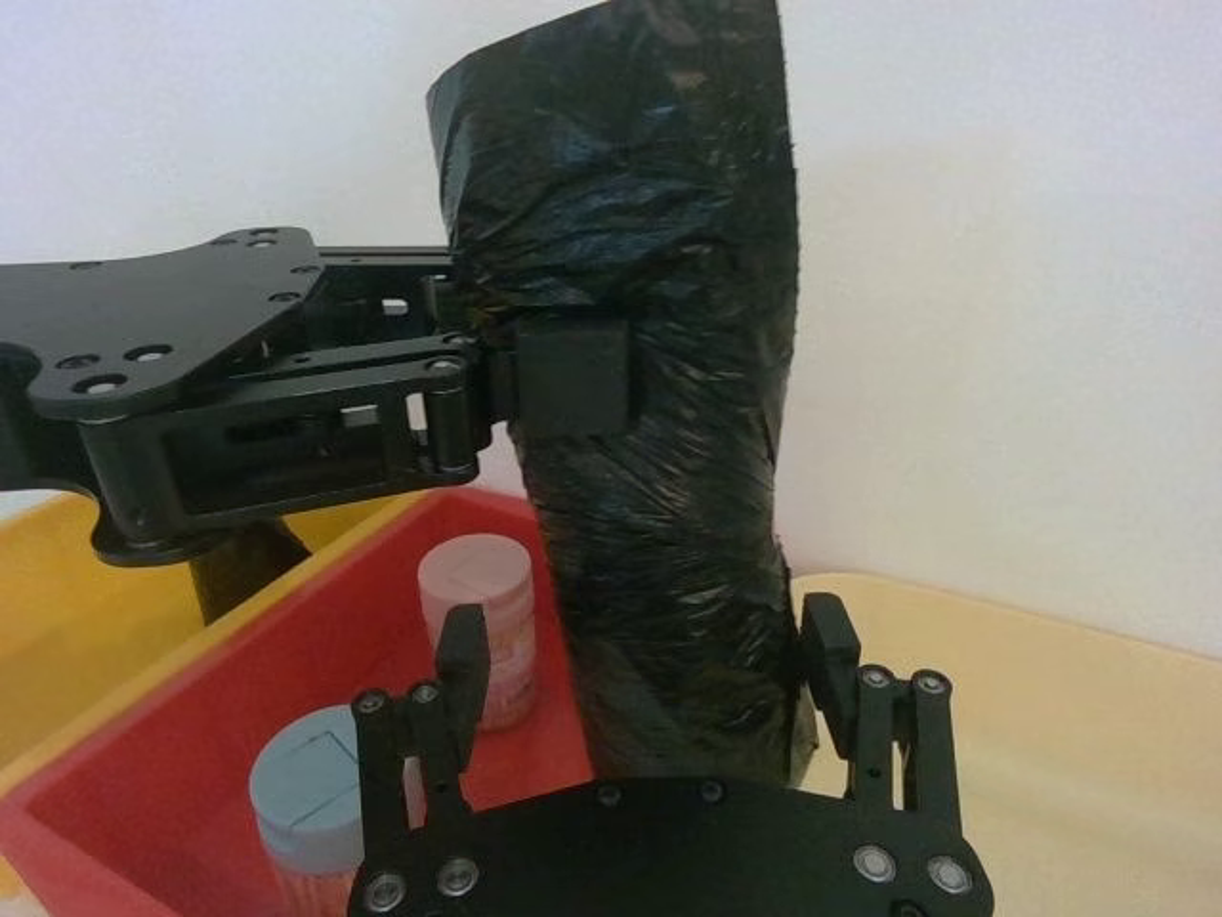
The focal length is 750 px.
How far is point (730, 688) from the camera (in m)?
0.140
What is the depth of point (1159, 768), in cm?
31.0
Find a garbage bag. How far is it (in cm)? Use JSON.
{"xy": [613, 142], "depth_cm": 10.6}
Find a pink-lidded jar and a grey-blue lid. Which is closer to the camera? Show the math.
Pink-lidded jar: pixel (468, 568), depth ≈ 33.3 cm
Grey-blue lid: pixel (302, 774), depth ≈ 23.3 cm
Compare the depths: 23.3 < 33.3
Closer to the camera: grey-blue lid
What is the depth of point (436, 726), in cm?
12.4
